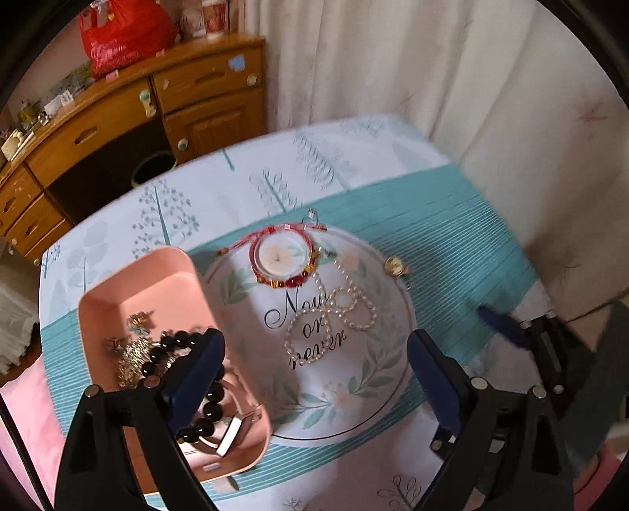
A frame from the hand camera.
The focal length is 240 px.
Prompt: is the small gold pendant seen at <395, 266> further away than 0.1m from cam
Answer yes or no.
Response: Yes.

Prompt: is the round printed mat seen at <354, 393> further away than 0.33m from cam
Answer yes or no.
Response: No.

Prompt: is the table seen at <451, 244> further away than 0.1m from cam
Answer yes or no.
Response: Yes.

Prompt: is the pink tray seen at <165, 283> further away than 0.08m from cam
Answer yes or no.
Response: Yes.

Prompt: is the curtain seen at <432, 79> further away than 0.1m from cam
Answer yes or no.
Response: Yes.

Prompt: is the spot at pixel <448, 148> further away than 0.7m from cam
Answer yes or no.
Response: No.

